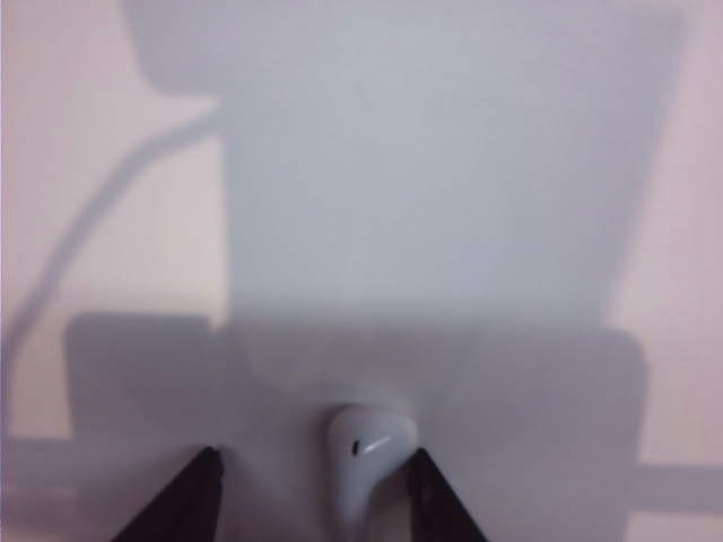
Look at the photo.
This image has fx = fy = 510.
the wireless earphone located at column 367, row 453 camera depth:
9.5 centimetres
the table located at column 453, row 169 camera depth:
9.3 centimetres
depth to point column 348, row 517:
10.0 centimetres
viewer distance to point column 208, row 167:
9.5 centimetres
